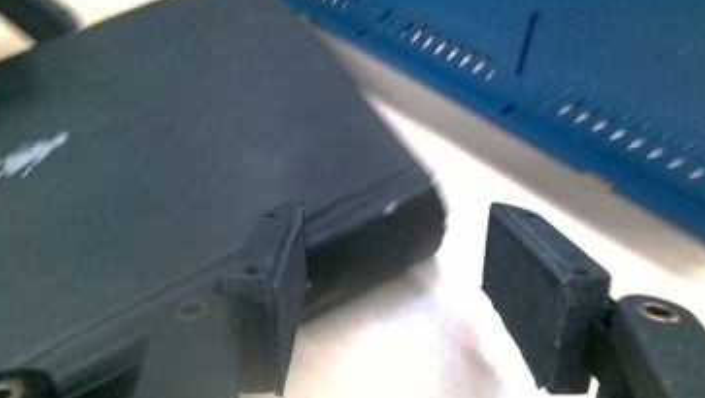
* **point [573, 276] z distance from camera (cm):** 6.9
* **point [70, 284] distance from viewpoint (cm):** 9.3
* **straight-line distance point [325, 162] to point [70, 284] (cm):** 6.4
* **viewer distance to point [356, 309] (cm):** 13.5
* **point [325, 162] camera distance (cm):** 10.9
